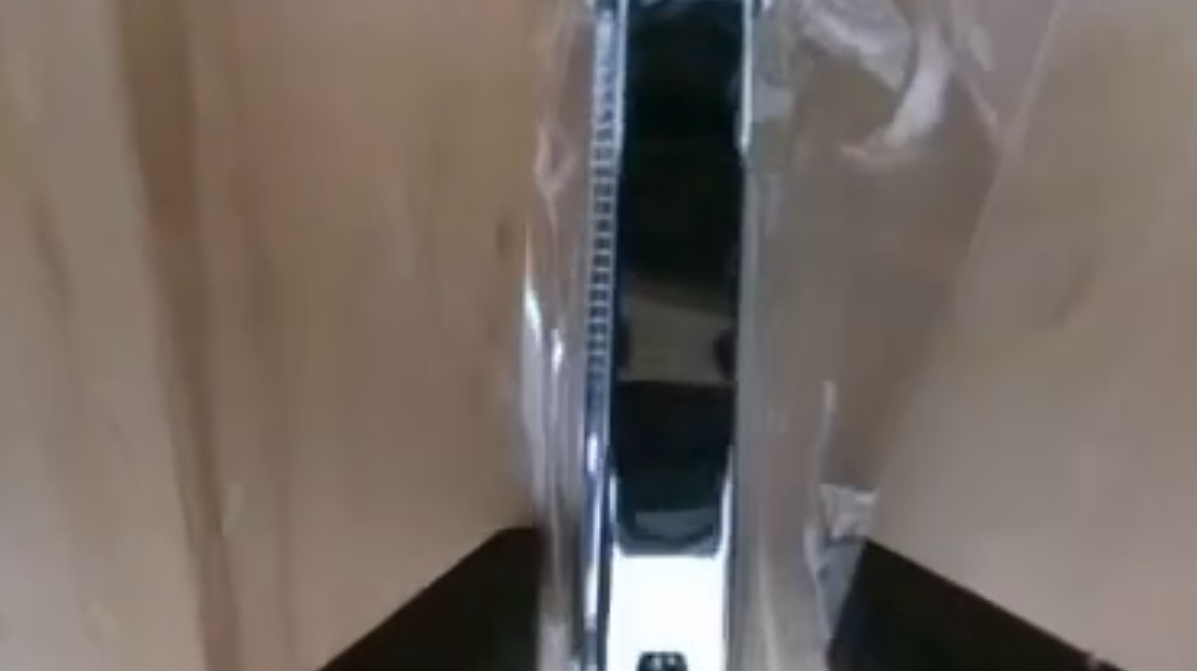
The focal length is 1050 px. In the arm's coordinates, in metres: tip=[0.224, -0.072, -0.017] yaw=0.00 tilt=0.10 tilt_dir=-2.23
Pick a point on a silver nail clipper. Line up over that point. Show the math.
Silver nail clipper: at (659, 395)
Going straight down, the gripper lands at: (689, 587)
Gap right in the picture ≈ -0.004 m
Gap up in the picture ≈ 0.026 m
Picture right, in the arm's axes = (cos(yaw), sin(yaw)) = (cos(0.00), sin(0.00)) = (1.000, 0.000)
Picture up, in the arm's axes = (-sin(yaw), cos(yaw)) = (0.000, 1.000)
Move = gap right × picture right + gap up × picture up = -0.004 × (1.000, 0.000) + 0.026 × (0.000, 1.000) = (-0.004, 0.026) m
Target = tip + move = (0.224, -0.072) + (-0.004, 0.026) = (0.220, -0.046) m
Distance to move = √((-0.004)² + 0.026²) = 0.026 m
Already lined up (within 0.02 m)? 0.026 ≥ 0.02, so no
